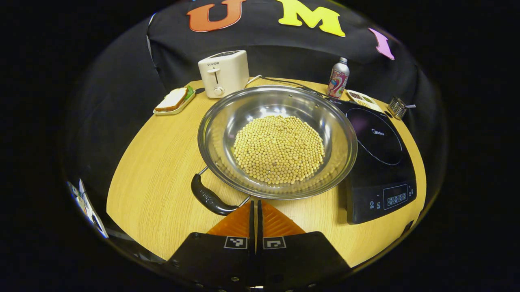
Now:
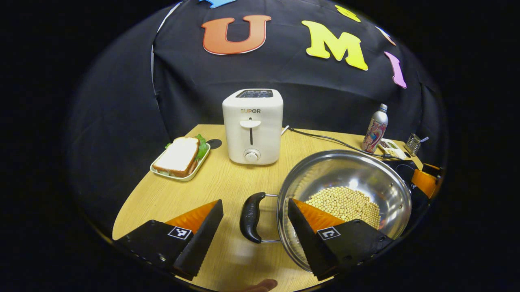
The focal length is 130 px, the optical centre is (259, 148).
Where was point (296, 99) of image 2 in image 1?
[271, 57]
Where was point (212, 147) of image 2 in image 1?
[197, 92]
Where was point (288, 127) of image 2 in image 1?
[260, 76]
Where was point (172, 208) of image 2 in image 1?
[163, 132]
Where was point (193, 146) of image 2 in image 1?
[183, 92]
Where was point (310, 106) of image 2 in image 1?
[284, 62]
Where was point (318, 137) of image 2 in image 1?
[285, 82]
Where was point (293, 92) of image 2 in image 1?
[267, 52]
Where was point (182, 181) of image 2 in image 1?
[173, 114]
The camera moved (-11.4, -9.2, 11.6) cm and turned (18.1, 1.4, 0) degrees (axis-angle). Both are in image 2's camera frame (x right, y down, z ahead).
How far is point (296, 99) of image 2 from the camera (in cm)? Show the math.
Same point in image 1: (271, 57)
Lens distortion: too large to triangulate
Estimated depth ≈ 49.6 cm
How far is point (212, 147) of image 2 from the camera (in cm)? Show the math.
Same point in image 1: (197, 92)
Lens distortion: too large to triangulate
Estimated depth ≈ 34.4 cm
